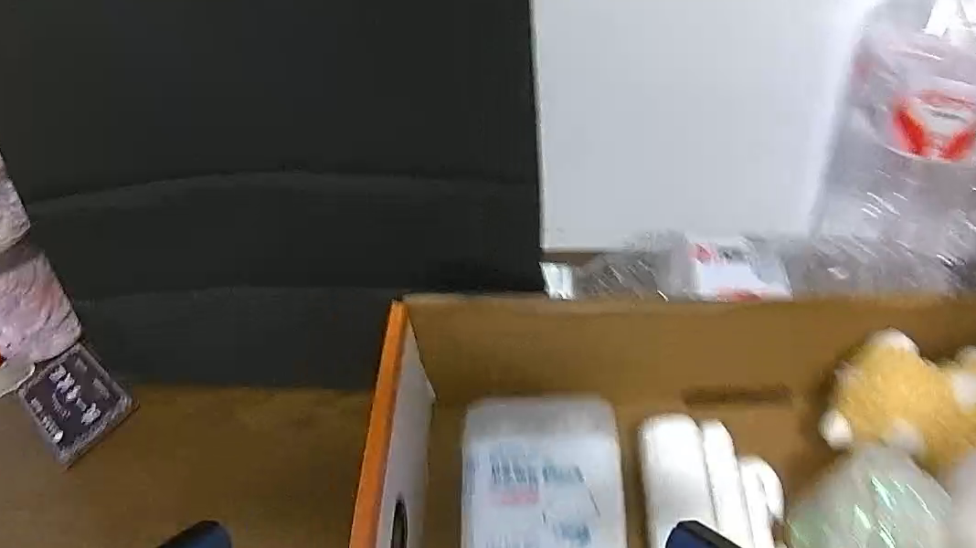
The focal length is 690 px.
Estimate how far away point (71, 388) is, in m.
0.374
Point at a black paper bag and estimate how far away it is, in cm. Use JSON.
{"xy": [236, 48], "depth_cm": 22.7}
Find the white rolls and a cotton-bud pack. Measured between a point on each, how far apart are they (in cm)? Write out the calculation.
White rolls: at (706, 478), depth ≈ 26.7 cm
Cotton-bud pack: at (542, 505), depth ≈ 25.2 cm
Gap in the image plane ≈ 7.2 cm
Depth gap = 26.7 - 25.2 = 1.5 cm
Distance = √(gap in the image plane² + depth gap²) = √(7.2² + 1.5²) = 7.4 cm
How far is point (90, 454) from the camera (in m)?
0.345
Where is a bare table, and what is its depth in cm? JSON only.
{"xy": [236, 468], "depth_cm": 33.1}
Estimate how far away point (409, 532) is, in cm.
27.3
